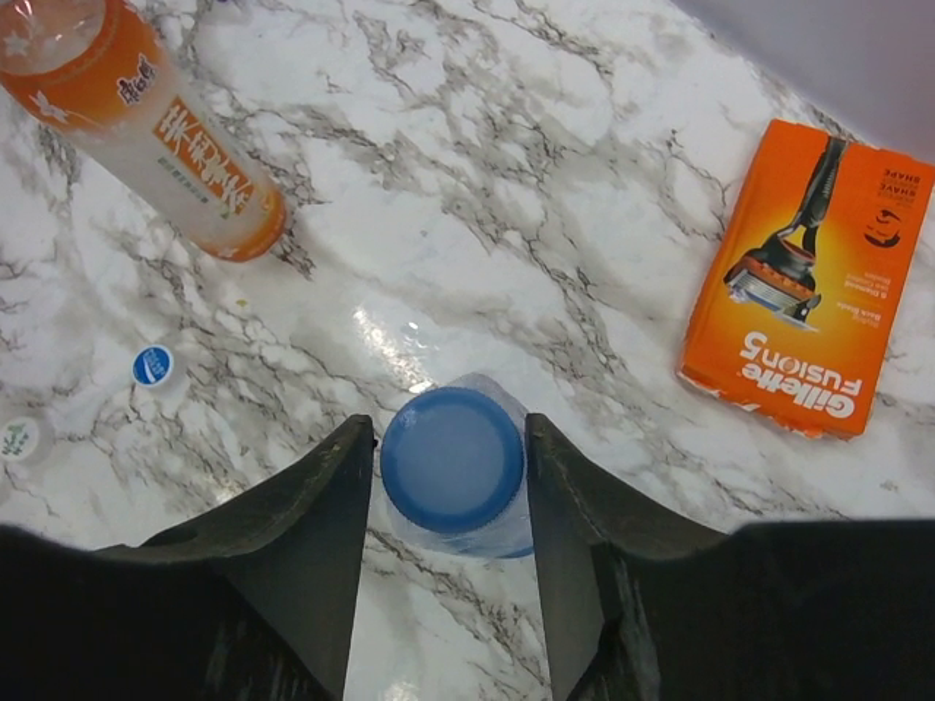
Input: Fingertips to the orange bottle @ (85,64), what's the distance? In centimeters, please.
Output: Estimated at 21.3 cm.
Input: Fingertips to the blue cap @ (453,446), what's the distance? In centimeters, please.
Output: Estimated at 2.7 cm.
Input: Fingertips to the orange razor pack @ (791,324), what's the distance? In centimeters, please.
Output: Estimated at 25.7 cm.
